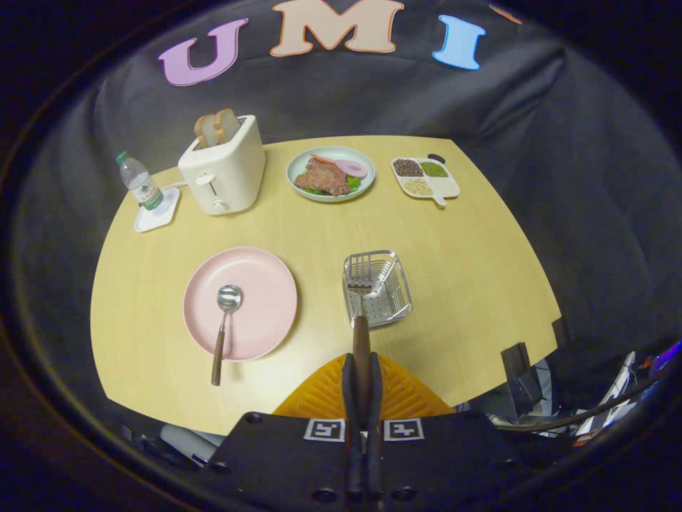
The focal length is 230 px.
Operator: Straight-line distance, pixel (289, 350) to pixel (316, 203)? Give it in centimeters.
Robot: 34.5 cm.
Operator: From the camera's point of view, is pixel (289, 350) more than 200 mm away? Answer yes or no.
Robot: Yes.
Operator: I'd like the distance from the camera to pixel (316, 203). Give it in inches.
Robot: 19.6 in.
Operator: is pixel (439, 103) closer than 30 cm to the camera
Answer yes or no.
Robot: No.
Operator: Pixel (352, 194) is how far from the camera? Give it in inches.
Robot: 18.6 in.
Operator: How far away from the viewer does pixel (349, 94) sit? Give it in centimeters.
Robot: 54.9 cm.
